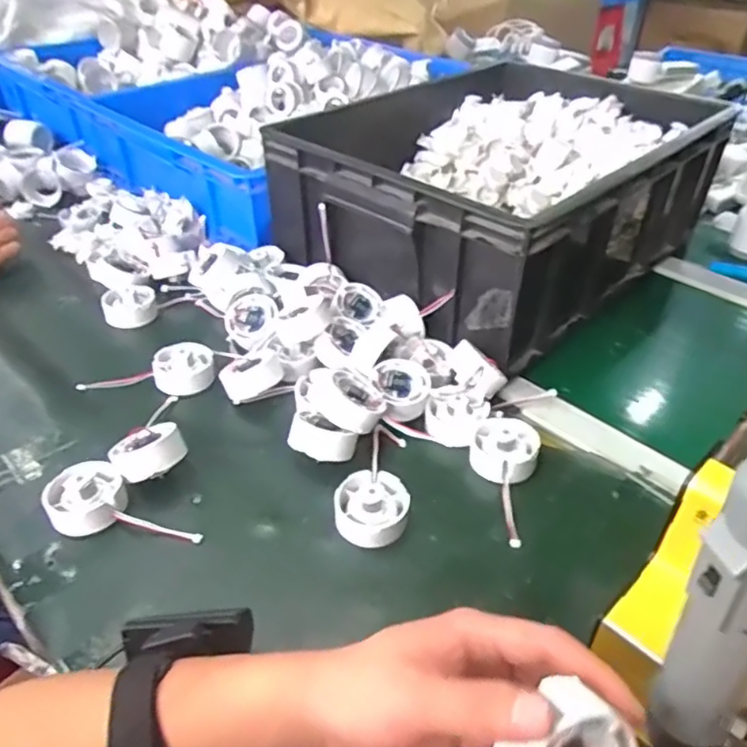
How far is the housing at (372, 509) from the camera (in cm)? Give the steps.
Endpoints: (368, 470), (368, 549)
True span ≈ 6.0 cm
Span in the image = 549 - 470 = 79 px
Focal length ≈ 630 px
Distance = focal length · true span / span in the image = 630 · 6.0 / 79 = 47.8 cm
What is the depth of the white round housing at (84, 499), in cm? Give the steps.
Endpoints: (40, 499), (128, 499)
True span ≈ 6.6 cm
Span in the image = 128 - 40 = 88 px
Distance = focal length · true span / span in the image = 630 · 6.6 / 88 = 47.2 cm
